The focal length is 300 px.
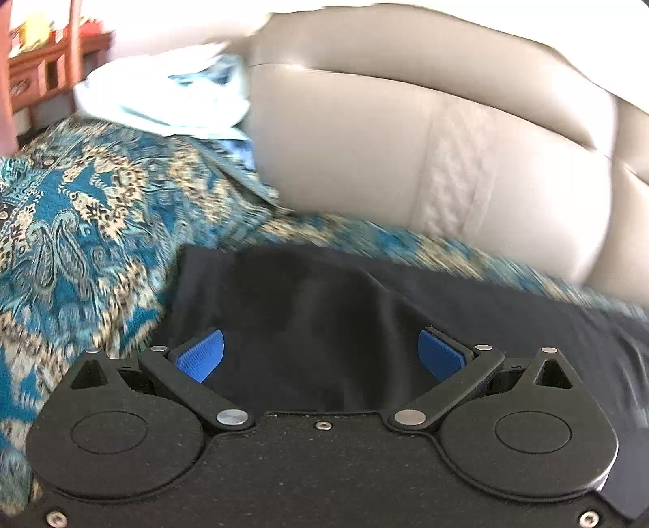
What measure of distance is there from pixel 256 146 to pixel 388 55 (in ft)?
0.816

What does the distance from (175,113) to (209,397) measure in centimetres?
44.8

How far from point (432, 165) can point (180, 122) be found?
36.6 cm

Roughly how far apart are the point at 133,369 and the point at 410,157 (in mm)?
390

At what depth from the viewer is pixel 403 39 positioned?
0.345 metres

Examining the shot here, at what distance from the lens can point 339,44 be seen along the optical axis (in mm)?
377

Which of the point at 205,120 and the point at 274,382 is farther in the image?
the point at 205,120

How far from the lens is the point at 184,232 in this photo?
1.101 ft

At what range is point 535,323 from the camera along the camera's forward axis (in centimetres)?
32.8

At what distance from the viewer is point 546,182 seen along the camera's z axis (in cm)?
34.4

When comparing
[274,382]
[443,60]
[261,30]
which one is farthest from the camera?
[261,30]

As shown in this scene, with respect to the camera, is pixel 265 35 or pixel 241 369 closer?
pixel 241 369

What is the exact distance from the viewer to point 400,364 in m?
0.242

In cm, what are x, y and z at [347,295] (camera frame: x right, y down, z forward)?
(2.5, 4.4, 32.9)

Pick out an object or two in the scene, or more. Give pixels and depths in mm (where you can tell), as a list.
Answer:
- teal paisley cover (81, 228): 235 mm
- wooden cabinet (53, 61)

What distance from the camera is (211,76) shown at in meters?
0.479

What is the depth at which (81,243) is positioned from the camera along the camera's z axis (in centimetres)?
23.0

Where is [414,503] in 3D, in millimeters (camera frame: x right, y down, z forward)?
(15, 40, 35)
